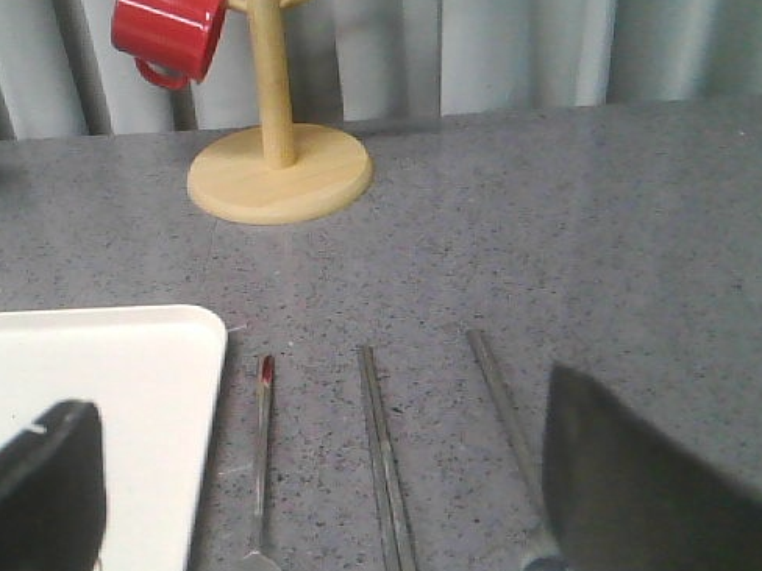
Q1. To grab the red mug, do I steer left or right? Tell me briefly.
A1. left

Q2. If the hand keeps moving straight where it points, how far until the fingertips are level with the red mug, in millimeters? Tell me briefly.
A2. Approximately 437 mm.

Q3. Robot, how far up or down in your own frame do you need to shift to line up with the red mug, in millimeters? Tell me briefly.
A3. Approximately 28 mm up.

